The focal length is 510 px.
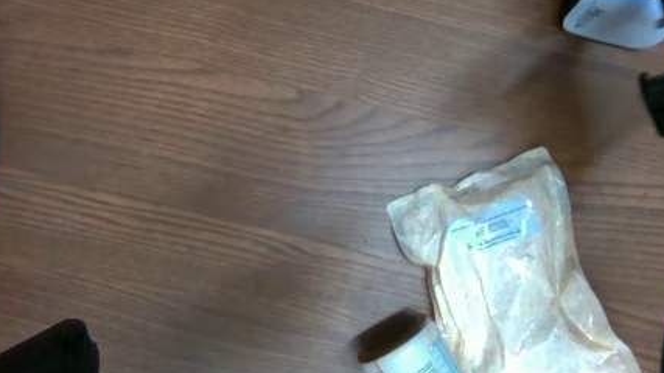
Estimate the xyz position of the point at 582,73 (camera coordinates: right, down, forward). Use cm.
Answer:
(23.0, -10.3, 44.7)

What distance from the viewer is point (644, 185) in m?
0.441

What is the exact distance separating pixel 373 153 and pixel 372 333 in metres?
0.153

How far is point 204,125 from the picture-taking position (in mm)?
435

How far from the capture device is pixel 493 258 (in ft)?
1.319

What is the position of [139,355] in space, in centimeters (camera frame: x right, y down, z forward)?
(-15.6, 13.7, 42.0)

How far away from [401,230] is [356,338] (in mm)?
97

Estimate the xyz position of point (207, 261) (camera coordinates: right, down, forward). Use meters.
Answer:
(-0.102, 0.062, 0.427)

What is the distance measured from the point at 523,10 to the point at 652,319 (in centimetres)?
30.2

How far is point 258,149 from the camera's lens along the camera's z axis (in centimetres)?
43.5

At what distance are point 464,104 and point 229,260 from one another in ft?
0.798

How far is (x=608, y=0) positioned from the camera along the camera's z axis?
1.292 ft

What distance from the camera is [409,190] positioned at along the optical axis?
1.429 feet

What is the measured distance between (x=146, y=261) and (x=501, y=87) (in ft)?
1.116

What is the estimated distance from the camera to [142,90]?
43.6 cm

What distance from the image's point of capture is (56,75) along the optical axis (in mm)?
435

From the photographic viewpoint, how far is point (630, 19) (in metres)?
0.406

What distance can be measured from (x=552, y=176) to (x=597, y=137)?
61 mm
